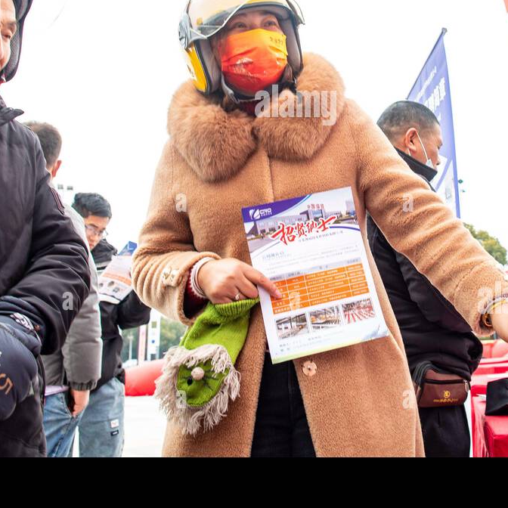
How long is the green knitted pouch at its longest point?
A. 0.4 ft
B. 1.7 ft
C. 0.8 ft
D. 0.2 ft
C
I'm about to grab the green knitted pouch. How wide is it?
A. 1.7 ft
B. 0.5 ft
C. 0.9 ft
B
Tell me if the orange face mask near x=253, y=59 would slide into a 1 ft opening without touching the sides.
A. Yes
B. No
A
